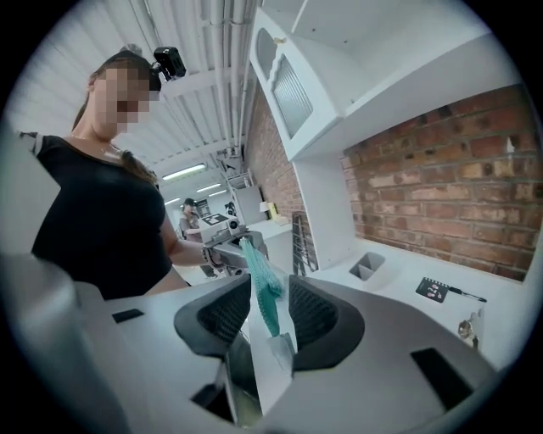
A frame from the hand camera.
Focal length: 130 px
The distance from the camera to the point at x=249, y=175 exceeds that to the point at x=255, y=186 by 45cm.
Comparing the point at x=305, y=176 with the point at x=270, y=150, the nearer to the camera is the point at x=305, y=176.
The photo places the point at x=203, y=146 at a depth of 280cm.
